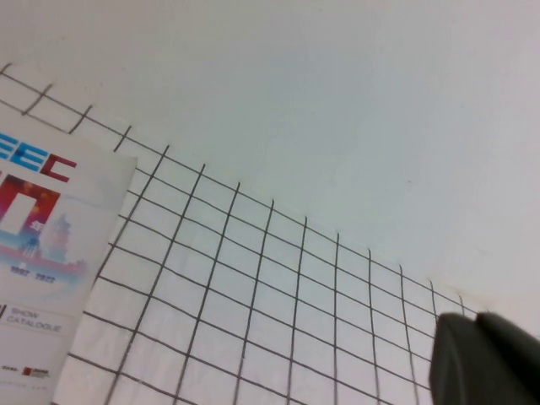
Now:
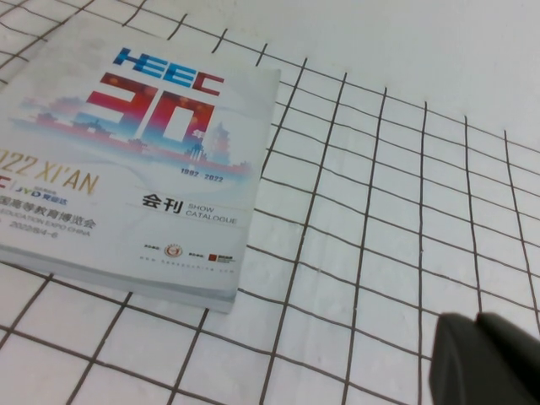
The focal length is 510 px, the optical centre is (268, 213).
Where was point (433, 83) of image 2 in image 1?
[280, 186]
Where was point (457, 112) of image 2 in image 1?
[299, 213]
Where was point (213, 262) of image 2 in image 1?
[27, 377]
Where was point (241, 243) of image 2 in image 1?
[61, 354]
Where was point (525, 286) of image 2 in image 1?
[329, 393]
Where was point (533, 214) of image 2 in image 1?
[348, 319]
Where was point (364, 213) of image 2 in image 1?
[196, 317]
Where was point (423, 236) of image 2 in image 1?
[249, 343]
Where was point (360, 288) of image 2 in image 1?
[179, 399]
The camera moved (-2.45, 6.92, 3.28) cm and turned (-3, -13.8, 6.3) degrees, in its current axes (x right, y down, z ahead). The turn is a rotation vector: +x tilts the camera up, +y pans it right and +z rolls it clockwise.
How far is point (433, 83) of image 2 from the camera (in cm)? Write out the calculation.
Match in image 1: (280, 186)
Lens distortion: small
Corrected for the turn = (280, 186) rotated by (3, 13.8, -6.3) degrees = (401, 149)
Disparity in y = 149 − 83 = 66 px
Pixels from centre = 149 − 213 = -64 px
Depth = (focal length × move down − pixels from centre × move ahead) ÷ disparity = (510 × 6.92 − (-64) × 3.28) ÷ 66 = (3529.2 − (-209.92)) ÷ 66 = 3739.12 ÷ 66 = 56.7 cm
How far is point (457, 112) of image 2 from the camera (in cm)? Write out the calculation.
Match in image 1: (299, 213)
Lens distortion: small
Corrected for the turn = (299, 213) rotated by (3, 13.8, -6.3) degrees = (425, 175)
Disparity in y = 175 − 112 = 63 px
Pixels from centre = 175 − 213 = -38 px
Depth = (focal length × move down − pixels from centre × move ahead) ÷ disparity = (510 × 6.92 − (-38) × 3.28) ÷ 63 = (3529.2 − (-124.64)) ÷ 63 = 3653.84 ÷ 63 = 58.0 cm
